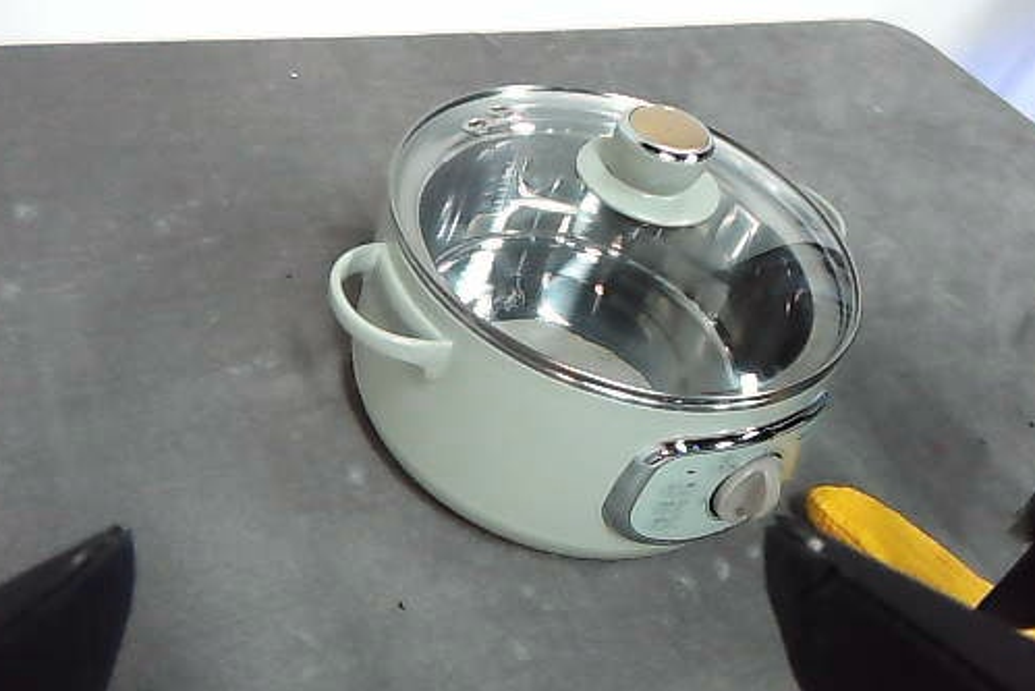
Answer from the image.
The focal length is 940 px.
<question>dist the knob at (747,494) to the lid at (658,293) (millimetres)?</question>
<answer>180</answer>
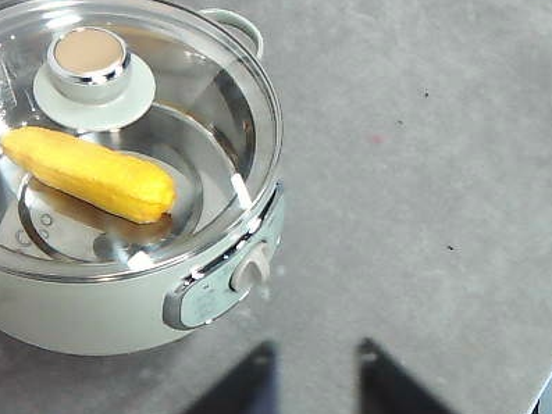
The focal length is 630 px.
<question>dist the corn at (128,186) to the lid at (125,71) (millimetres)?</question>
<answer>105</answer>
